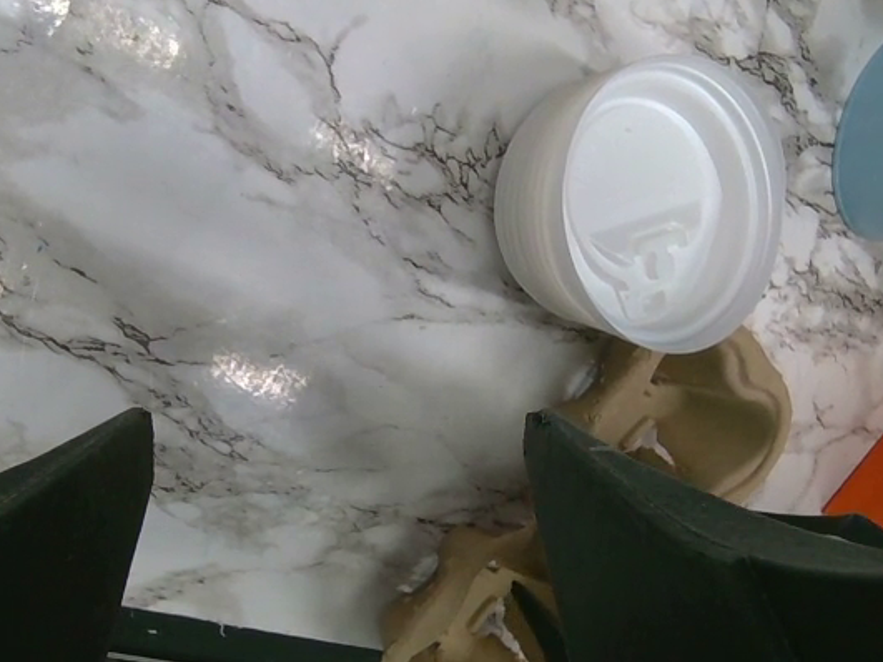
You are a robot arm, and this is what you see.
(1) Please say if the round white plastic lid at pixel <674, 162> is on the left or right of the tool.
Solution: Right
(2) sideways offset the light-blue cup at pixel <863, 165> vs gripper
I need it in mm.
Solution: Right by 235 millimeters
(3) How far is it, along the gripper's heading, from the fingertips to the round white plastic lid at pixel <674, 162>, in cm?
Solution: About 10.7 centimeters
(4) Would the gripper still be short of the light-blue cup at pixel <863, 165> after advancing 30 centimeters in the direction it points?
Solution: No
